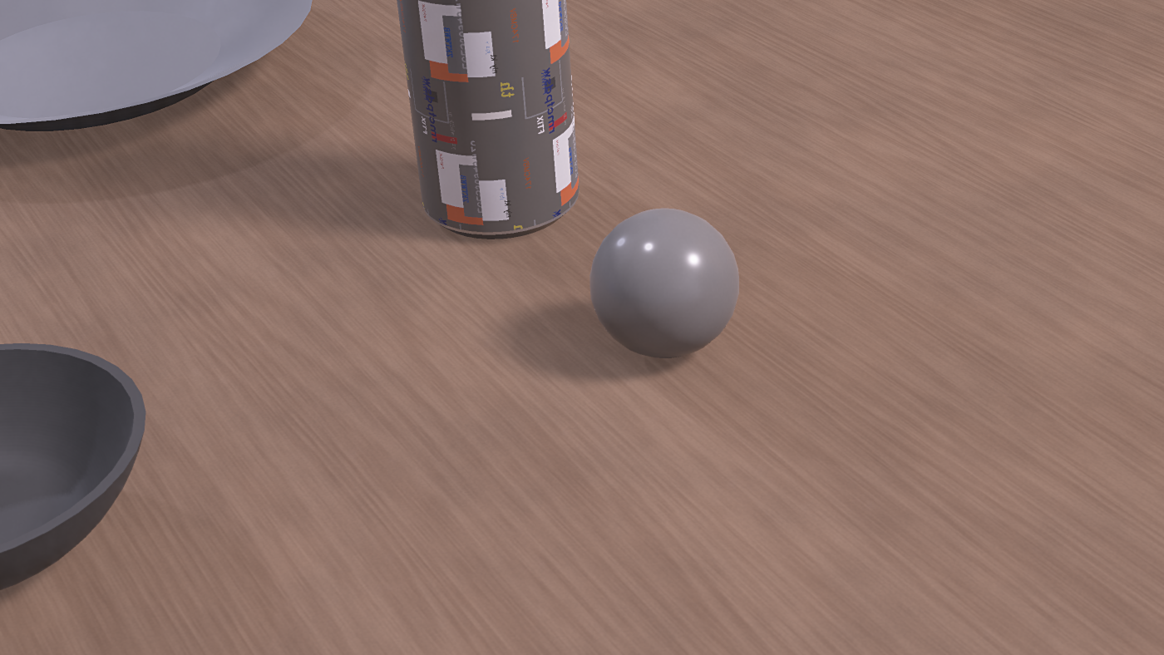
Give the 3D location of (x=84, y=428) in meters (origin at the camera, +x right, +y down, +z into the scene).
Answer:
(-0.134, 0.027, 0.452)

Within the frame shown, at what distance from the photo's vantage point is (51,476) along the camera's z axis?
451 mm

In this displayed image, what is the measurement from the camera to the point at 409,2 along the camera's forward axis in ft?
1.689

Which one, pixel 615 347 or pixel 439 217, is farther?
pixel 439 217

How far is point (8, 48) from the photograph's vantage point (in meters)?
0.705

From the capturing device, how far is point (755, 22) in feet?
2.268

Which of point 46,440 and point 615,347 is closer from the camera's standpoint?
point 46,440

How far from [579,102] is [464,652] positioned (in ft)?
0.969

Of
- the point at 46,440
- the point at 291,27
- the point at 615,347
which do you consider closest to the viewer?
the point at 46,440

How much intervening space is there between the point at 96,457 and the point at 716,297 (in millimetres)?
172

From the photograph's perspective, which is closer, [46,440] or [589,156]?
[46,440]

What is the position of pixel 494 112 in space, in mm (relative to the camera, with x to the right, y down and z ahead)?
(-27, -67, 524)

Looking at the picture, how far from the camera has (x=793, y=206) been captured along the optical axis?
1.836 feet

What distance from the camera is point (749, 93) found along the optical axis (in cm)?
63.5

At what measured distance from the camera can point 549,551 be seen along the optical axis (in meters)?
0.419

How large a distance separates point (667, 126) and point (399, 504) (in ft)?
0.747

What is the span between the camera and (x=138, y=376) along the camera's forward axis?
1.631ft

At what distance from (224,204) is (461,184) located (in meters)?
0.097

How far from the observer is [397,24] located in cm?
71.3

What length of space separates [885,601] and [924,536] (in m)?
0.026

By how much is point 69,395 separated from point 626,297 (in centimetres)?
15.4

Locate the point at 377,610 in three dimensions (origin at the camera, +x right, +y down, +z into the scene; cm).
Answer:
(-4.9, 6.8, 40.5)

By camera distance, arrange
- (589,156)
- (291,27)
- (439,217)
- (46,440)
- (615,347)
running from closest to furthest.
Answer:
(46,440) → (615,347) → (439,217) → (589,156) → (291,27)
